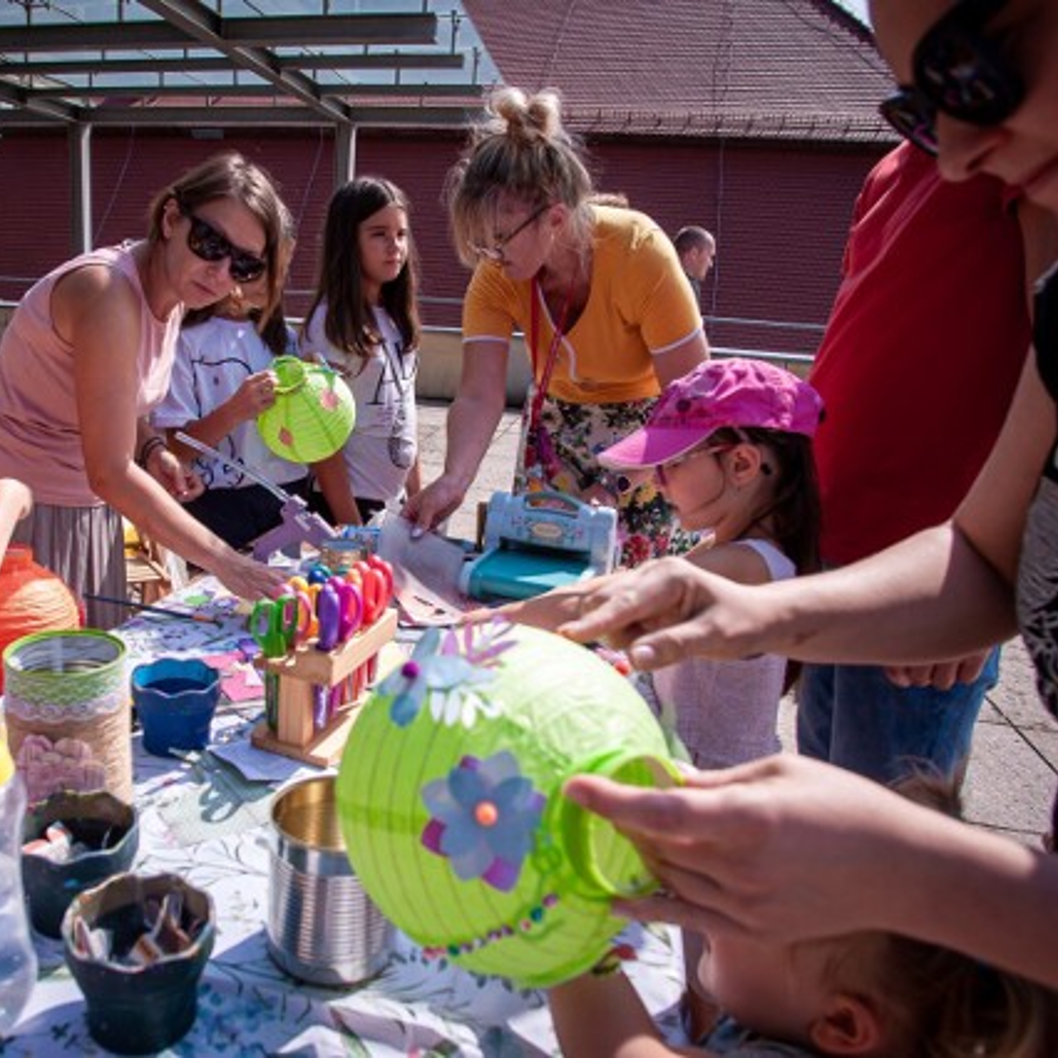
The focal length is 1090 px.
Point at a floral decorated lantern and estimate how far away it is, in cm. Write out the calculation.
Location: (497, 800)
Edge pixels: (490, 624), (507, 977)
Apparent size = sqrt((507 - 490)^2 + (977 - 624)^2) = 353 px
Physical size ≈ 19.7 cm
Distance = focal length * physical size / apparent size = 1090 * 19.7 / 353 = 60.8 cm
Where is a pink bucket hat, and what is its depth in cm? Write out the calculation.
Location: (718, 411)
Edge pixels: (599, 455), (810, 386)
Apparent size = sqrt((810 - 599)^2 + (455 - 386)^2) = 222 px
Physical size ≈ 25.2 cm
Distance = focal length * physical size / apparent size = 1090 * 25.2 / 222 = 123.7 cm
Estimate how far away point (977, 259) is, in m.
1.042
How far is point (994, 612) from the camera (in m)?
0.790
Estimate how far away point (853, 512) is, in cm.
117.8
